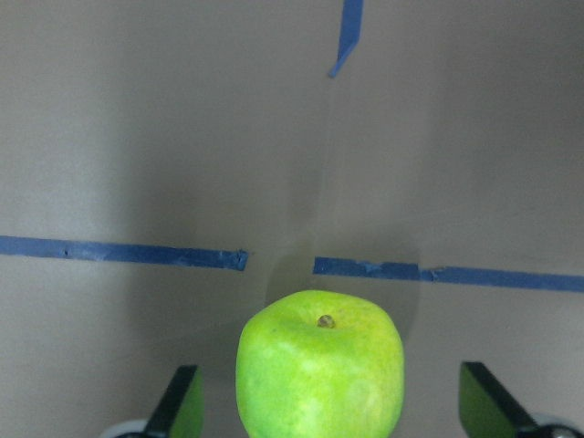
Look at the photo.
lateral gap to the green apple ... Left 0.2 cm
